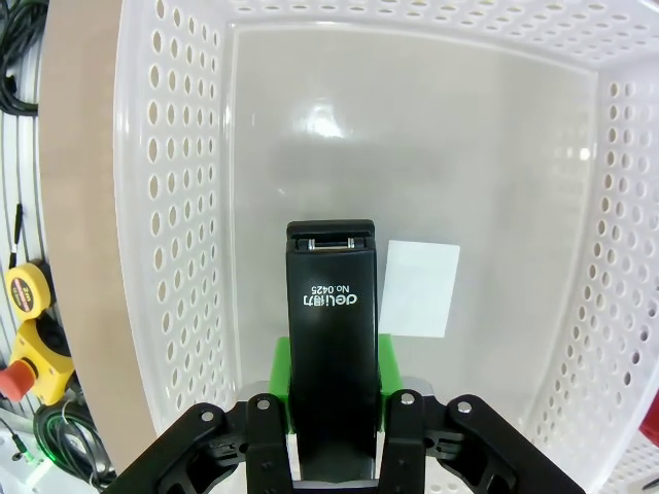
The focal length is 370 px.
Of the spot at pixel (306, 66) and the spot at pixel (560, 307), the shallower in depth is the spot at pixel (306, 66).
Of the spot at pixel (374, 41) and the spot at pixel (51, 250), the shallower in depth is the spot at pixel (374, 41).
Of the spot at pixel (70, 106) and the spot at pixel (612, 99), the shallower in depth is the spot at pixel (612, 99).
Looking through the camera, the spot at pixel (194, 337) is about 14.7 cm away.
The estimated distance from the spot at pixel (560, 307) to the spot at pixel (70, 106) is 29.7 cm.
